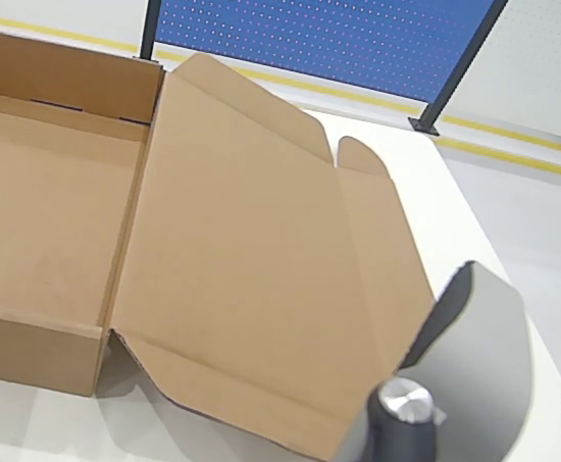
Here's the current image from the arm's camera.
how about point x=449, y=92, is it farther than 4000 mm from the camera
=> No
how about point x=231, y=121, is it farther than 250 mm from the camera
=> Yes
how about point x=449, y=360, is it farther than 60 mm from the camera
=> Yes
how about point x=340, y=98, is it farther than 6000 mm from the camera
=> No
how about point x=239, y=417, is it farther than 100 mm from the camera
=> Yes
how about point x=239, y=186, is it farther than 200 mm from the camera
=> Yes
